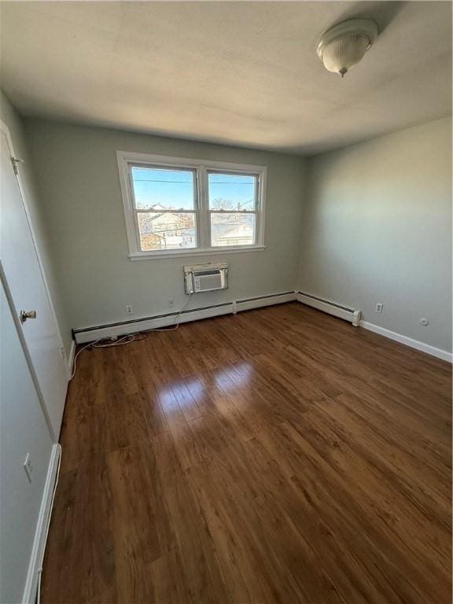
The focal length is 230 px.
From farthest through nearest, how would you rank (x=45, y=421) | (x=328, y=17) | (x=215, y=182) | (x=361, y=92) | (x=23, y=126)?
1. (x=215, y=182)
2. (x=23, y=126)
3. (x=361, y=92)
4. (x=45, y=421)
5. (x=328, y=17)

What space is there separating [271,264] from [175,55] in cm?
305

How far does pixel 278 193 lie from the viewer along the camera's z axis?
3781mm

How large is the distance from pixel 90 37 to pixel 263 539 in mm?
2721

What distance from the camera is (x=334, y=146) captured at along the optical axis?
10.6ft

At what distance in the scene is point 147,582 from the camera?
3.26 feet

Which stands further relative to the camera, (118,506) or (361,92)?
(361,92)

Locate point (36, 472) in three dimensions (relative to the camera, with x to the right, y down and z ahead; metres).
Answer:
(-0.97, 0.87, 1.19)

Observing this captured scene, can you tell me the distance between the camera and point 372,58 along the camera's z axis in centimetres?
140

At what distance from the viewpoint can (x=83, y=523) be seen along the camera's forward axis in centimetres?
120

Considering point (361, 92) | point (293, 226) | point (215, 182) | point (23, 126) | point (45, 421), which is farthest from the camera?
point (293, 226)

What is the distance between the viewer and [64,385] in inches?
82.0

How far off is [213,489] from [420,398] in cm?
191

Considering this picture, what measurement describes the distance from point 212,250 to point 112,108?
6.16 ft

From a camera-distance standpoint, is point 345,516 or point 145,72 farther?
point 145,72

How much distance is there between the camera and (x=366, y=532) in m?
1.16

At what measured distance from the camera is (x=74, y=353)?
2.65 metres

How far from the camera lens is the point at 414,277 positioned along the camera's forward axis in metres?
2.73

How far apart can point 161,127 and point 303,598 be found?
11.9 feet

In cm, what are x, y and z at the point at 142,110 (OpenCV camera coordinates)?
(-76, -173, 210)

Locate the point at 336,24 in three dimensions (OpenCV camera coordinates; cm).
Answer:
(55, -139, 116)

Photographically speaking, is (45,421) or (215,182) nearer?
(45,421)

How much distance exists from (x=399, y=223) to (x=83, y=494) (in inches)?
151
